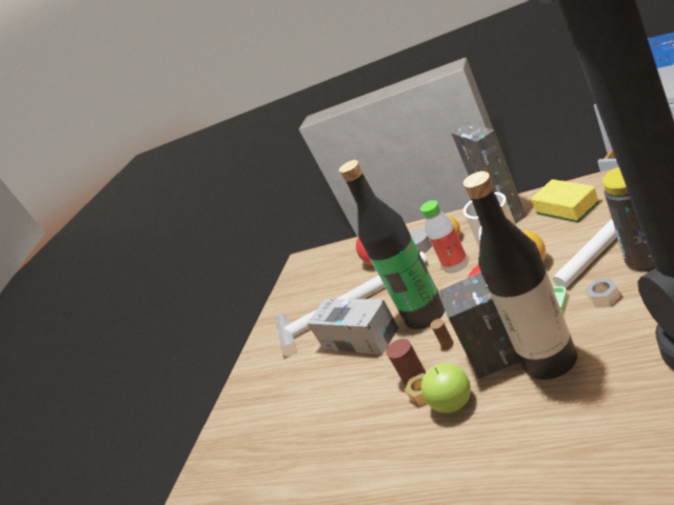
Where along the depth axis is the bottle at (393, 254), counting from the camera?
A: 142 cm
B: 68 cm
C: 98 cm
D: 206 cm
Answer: C: 98 cm
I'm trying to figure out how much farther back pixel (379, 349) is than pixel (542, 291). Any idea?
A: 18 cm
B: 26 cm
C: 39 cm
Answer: B: 26 cm
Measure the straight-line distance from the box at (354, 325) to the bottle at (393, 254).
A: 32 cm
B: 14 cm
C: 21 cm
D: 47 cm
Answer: B: 14 cm
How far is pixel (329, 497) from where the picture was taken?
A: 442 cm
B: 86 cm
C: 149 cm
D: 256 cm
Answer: B: 86 cm
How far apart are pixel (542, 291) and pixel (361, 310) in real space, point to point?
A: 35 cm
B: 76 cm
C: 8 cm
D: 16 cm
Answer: A: 35 cm
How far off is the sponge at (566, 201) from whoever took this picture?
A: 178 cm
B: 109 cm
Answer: B: 109 cm
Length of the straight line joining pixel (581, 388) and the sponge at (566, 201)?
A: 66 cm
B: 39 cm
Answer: B: 39 cm
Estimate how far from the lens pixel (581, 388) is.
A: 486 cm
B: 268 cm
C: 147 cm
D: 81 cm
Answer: D: 81 cm
